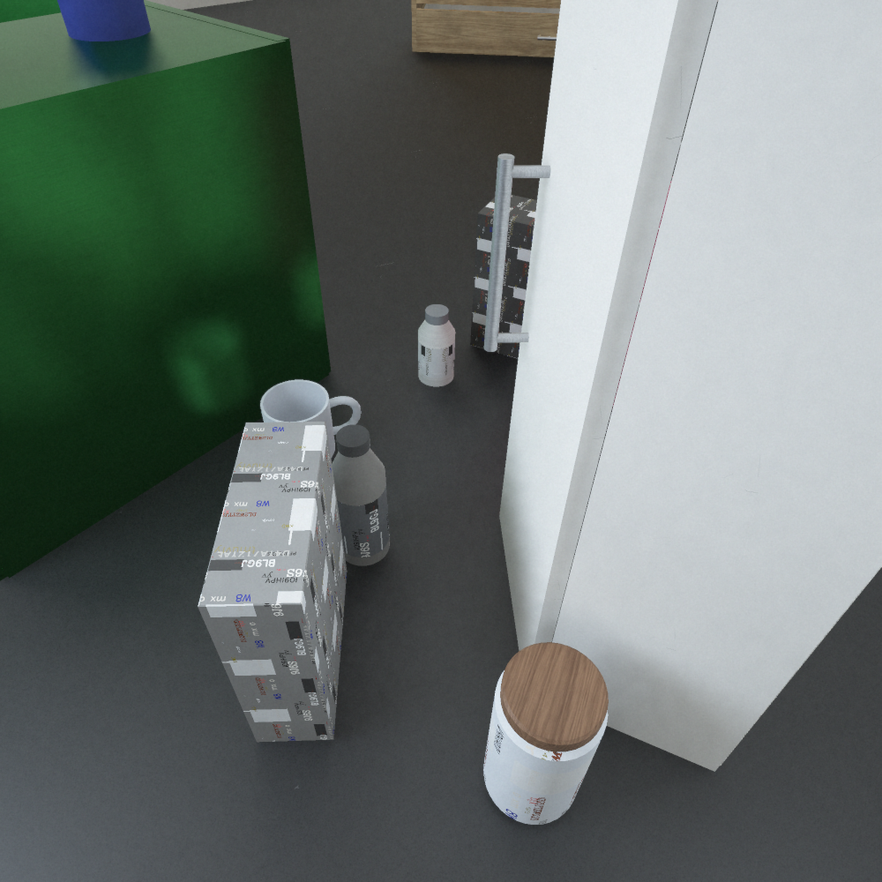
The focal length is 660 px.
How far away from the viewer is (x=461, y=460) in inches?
31.57

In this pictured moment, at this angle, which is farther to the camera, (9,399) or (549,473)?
(9,399)

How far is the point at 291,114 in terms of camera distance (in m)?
0.68

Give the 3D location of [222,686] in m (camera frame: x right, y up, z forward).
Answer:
(-0.196, -0.220, 0.592)

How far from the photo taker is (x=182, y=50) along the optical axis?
606 mm

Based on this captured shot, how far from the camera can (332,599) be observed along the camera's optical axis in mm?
568

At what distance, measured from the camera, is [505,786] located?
48.2cm

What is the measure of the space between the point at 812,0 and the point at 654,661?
40.7cm

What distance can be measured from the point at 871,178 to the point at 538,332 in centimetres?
26.6

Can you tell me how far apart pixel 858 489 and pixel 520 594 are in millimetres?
328

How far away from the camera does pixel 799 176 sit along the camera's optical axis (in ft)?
0.82

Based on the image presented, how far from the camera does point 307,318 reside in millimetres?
834

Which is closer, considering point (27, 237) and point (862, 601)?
point (27, 237)

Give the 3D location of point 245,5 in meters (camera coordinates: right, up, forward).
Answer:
(-0.764, 1.702, 2.583)

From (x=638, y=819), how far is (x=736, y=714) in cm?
12.0

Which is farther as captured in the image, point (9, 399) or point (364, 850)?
point (9, 399)

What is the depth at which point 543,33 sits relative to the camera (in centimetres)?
201.3
